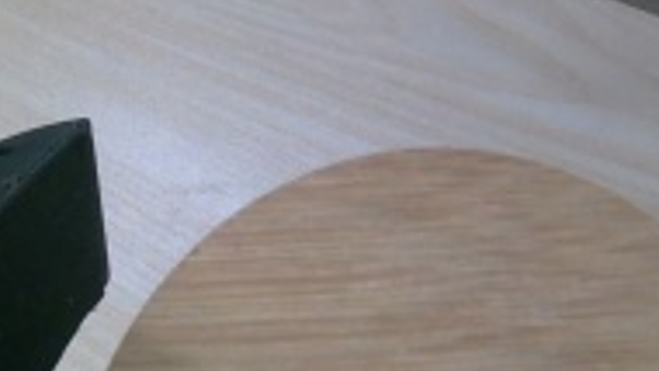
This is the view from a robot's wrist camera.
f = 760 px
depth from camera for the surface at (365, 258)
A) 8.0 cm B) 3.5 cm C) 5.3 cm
A)

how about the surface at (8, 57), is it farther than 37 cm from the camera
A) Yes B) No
B)

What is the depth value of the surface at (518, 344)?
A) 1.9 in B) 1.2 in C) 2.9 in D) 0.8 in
C)

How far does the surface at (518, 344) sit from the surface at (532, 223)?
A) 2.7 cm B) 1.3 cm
B)

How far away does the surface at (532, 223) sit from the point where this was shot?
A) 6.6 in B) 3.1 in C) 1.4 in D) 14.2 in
B)

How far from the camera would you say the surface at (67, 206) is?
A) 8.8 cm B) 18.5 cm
A)

